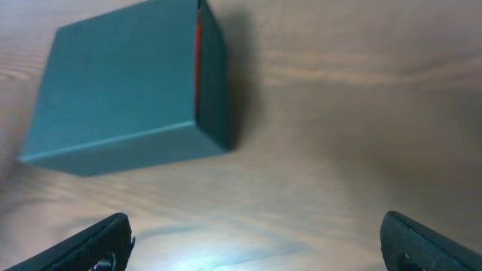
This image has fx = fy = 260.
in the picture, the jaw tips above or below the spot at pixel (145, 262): Above.
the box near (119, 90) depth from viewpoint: 25.3 cm.
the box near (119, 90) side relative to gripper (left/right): Left.
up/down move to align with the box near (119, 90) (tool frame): 0.8 cm up.
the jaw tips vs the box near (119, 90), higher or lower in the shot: Lower.
